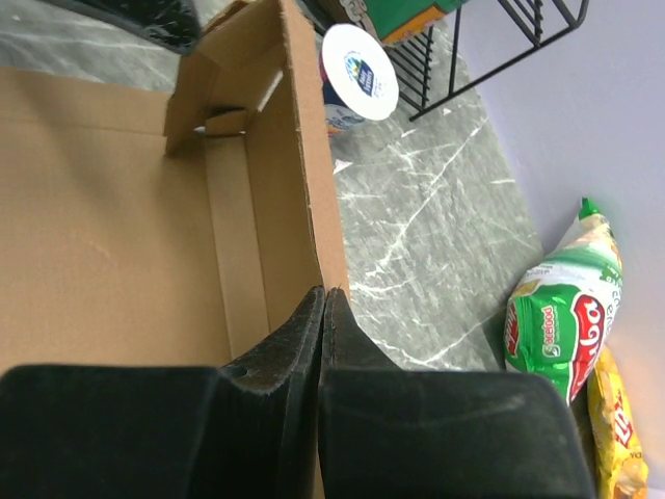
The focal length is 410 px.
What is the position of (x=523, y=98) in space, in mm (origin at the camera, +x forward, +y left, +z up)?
(522, -236, 191)

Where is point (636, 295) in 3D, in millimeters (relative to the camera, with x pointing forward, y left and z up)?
(539, -395, -65)

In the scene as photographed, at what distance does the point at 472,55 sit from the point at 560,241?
10.60 inches

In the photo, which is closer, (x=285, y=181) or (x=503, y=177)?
(x=285, y=181)

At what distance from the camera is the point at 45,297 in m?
0.209

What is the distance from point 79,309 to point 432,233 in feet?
1.035

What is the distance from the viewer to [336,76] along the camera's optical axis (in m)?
0.280

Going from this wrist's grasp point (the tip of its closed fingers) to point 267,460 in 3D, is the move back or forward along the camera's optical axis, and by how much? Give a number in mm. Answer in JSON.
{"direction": "back", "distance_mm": 94}

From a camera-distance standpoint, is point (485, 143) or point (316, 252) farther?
point (485, 143)

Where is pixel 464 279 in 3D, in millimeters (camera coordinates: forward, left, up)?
(443, -135, -35)

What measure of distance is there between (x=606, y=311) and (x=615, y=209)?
0.174 metres

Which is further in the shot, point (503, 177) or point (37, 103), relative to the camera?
point (503, 177)

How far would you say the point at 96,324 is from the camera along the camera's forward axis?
0.221 m

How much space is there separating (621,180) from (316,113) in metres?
0.487

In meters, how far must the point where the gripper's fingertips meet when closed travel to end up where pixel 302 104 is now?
0.072

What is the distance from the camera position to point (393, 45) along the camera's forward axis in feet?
1.230

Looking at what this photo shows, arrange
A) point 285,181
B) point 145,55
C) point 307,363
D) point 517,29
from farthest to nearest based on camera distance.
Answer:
point 517,29, point 145,55, point 285,181, point 307,363

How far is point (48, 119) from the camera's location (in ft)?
0.735

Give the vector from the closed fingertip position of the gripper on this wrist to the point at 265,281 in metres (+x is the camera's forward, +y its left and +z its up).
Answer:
(0.090, 0.038, -0.001)

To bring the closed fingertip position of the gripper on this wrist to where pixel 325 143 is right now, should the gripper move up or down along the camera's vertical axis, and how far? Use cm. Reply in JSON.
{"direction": "up", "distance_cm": 5.9}

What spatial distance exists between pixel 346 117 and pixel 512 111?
33.6 cm

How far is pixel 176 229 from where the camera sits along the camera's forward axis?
0.843 ft

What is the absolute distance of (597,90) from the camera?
1.534ft

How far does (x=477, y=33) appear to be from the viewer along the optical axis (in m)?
0.517

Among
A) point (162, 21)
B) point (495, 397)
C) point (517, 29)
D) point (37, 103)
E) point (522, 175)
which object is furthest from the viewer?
point (522, 175)

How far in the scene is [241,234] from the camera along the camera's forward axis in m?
0.256

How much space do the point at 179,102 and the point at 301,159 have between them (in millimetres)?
97
